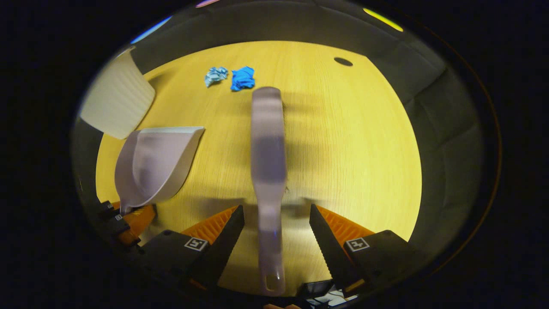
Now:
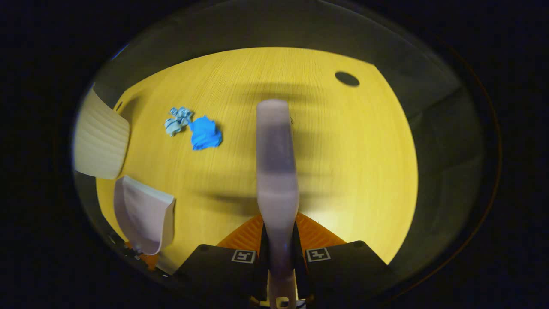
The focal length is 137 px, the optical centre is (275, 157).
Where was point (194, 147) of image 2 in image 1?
[234, 85]
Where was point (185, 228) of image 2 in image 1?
[205, 159]
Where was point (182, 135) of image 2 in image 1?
[218, 86]
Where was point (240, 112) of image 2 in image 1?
[268, 73]
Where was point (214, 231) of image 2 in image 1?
[239, 155]
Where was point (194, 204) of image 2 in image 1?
[223, 132]
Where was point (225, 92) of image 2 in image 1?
[253, 62]
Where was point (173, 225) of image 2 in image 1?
[190, 161]
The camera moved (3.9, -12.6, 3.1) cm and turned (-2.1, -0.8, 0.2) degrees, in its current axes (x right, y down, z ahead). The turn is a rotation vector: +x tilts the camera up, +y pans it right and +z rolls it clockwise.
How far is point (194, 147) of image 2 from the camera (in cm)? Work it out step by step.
In image 1: (234, 85)
Lens distortion: too large to triangulate
Depth ≈ 16.2 cm
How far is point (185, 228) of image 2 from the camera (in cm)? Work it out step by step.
In image 1: (205, 159)
Lens distortion: too large to triangulate
Depth ≈ 15.1 cm
